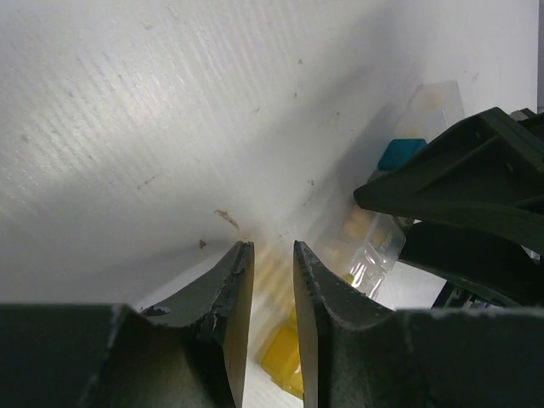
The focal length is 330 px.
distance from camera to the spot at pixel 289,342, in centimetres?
18
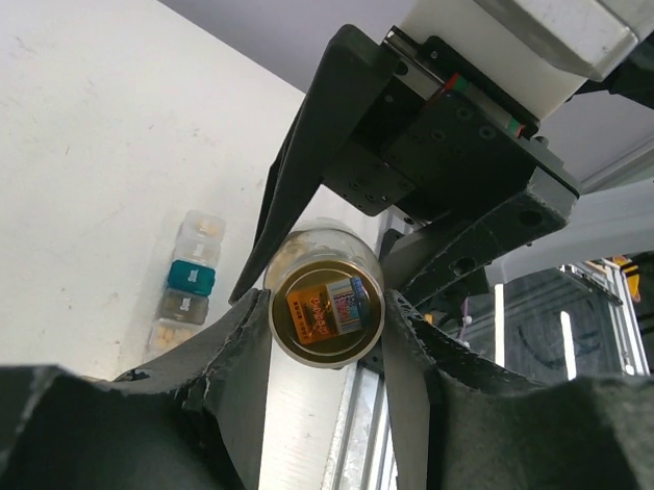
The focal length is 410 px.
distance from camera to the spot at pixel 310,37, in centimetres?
59
